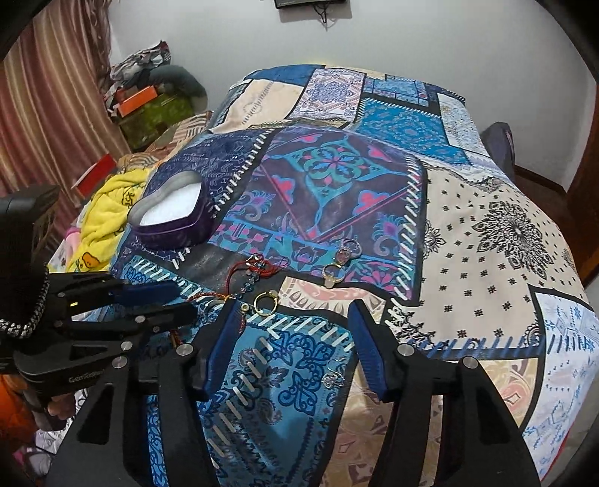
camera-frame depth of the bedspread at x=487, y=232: 15 centimeters
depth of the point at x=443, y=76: 83 centimeters
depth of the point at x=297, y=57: 105 centimeters
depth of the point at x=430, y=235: 19 centimeters
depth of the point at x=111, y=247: 38 centimeters
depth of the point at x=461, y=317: 12 centimeters
